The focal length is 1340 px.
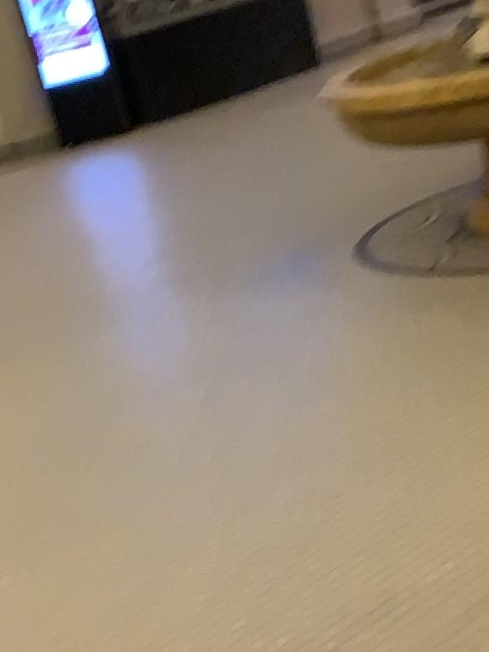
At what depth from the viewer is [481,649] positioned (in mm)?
2778

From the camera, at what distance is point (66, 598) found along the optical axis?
138 inches

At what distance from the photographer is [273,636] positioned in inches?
120

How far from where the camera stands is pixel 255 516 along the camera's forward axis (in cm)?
371

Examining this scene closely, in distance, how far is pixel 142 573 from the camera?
353 cm

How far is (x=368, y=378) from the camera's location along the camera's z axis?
15.1ft
